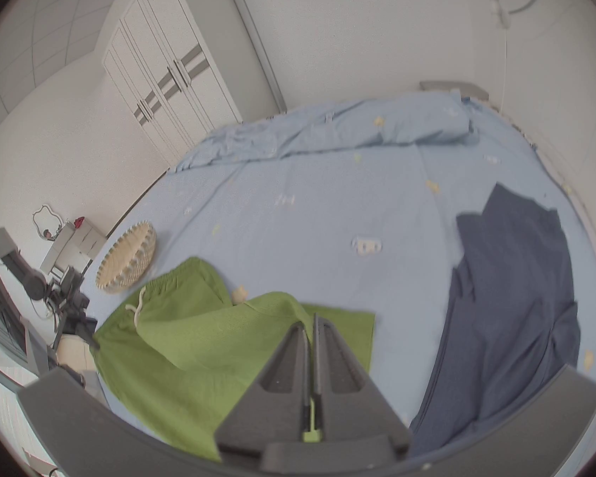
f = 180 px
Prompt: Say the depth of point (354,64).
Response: The camera sees point (354,64) at a depth of 93.0 cm.

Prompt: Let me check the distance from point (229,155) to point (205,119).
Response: From point (229,155) to point (205,119) it is 89.4 cm.

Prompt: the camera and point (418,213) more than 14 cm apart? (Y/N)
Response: Y

